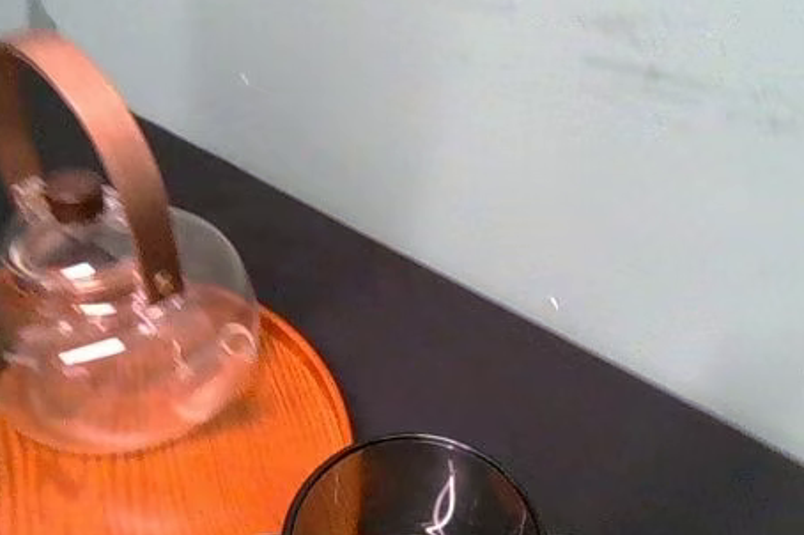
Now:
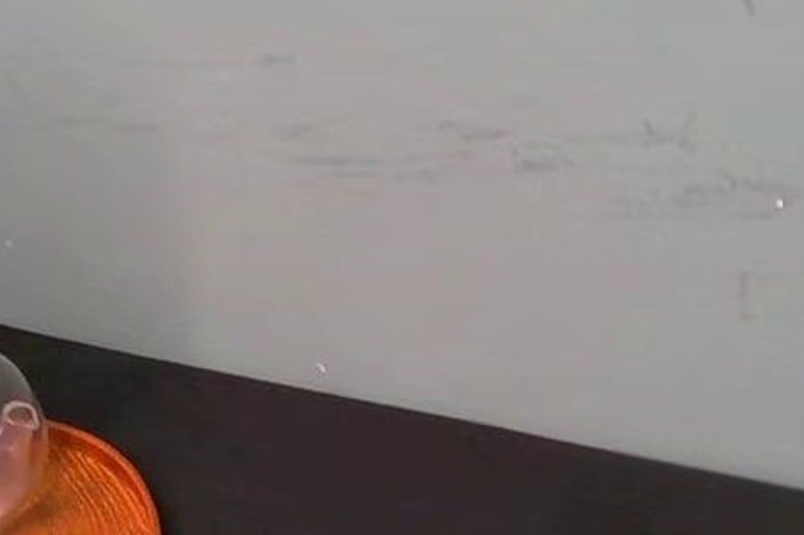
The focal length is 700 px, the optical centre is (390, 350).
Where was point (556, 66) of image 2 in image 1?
out of view
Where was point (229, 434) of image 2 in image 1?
[438, 358]
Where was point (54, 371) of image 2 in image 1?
[271, 237]
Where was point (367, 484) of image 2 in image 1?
[580, 466]
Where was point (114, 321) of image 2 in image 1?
[339, 190]
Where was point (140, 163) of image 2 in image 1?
[400, 25]
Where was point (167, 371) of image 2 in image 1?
[384, 257]
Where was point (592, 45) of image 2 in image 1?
out of view
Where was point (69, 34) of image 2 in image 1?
out of view
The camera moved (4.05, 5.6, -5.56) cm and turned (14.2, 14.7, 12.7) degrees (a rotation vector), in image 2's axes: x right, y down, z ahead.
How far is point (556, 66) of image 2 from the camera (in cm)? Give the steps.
In image 1: out of view, so can't triangulate
Depth ≈ 34.5 cm
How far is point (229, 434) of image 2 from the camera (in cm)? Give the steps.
In image 1: (438, 358)
Lens distortion: small
Corrected for the turn = (438, 358) rotated by (-14.2, -14.7, -12.7) degrees = (277, 546)
Shift in y = 546 - 434 = 112 px
Pixels from centre = 546 - 350 = 196 px
Depth = (focal length * move down - pixels from centre * move ahead) / shift = (700 * 5.6 - 196 * (-5.56)) / 112 = (3920 - (-1089.76)) / 112 = 5009.76 / 112 = 44.7 cm
